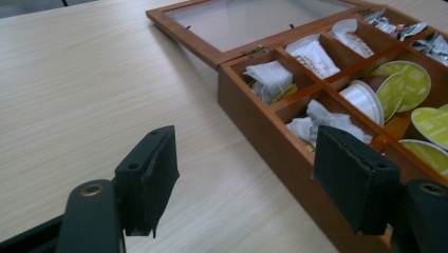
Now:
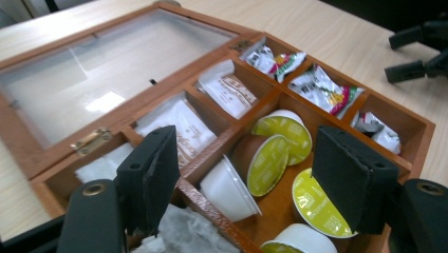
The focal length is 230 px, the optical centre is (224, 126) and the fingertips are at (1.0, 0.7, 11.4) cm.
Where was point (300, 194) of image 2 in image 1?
[420, 120]
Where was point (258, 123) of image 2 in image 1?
[378, 69]
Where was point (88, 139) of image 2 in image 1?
[253, 49]
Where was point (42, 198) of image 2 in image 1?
[231, 74]
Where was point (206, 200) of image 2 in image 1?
[346, 100]
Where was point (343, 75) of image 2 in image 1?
out of view
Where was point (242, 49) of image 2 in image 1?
[365, 14]
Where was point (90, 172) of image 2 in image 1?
[255, 70]
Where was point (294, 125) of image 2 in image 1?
[416, 72]
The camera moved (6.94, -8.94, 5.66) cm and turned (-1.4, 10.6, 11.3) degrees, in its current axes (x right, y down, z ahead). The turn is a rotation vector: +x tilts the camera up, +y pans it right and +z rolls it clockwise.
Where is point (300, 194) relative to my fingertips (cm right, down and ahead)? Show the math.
Same point in image 1: (420, 120)
Lens distortion: small
Without the rotation = (420, 120) rotated by (1.4, -10.6, -11.3) degrees = (352, 86)
Disparity in y = 86 - 194 = -108 px
Pixels from centre = 86 - 126 = -40 px
Depth = (focal length * move down - pixels from centre * move ahead) / disparity = (230 * (-8.94) - (-40) * 5.66) / (-108) = (-2056.2 - (-226.4)) / (-108) = -1829.8 / (-108) = 16.9 cm
Right of the camera = (x - centre x) * depth / focal length = (300 - 224) * 16.9 / 230 = 5.6 cm
Down from the camera = (y - centre y) * depth / focal length = (194 - 126) * 16.9 / 230 = 5.0 cm
Offset = (right, down, depth) - fingertips = (5.6, 5.0, 16.9) - (1.0, 0.7, 11.4) = (4.6, 4.3, 5.5) cm
Between the fingers? no
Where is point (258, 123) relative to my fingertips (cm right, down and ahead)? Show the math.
Same point in image 1: (378, 69)
Lens distortion: small
Without the rotation = (378, 69) rotated by (1.4, -10.6, -11.3) degrees = (311, 46)
Disparity in y = 46 - 123 = -77 px
Pixels from centre = 46 - 126 = -80 px
Depth = (focal length * move down - pixels from centre * move ahead) / disparity = (230 * (-8.94) - (-80) * 5.66) / (-77) = (-2056.2 - (-452.8)) / (-77) = -1603.4 / (-77) = 20.8 cm
Right of the camera = (x - centre x) * depth / focal length = (258 - 224) * 20.8 / 230 = 3.1 cm
Down from the camera = (y - centre y) * depth / focal length = (123 - 126) * 20.8 / 230 = -0.3 cm
Offset = (right, down, depth) - fingertips = (3.1, -0.3, 20.8) - (1.0, 0.7, 11.4) = (2.1, -1.0, 9.4) cm
Between the fingers? no
